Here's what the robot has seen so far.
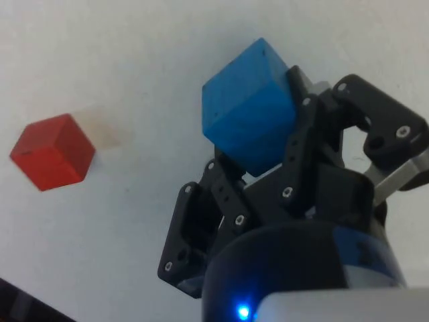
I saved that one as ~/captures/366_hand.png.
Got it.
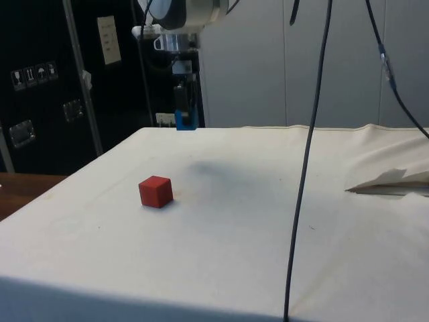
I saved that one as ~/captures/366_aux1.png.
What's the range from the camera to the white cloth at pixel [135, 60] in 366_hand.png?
362 millimeters
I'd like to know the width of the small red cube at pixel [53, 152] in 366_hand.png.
69 millimeters
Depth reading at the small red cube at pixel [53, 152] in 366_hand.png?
371 millimeters
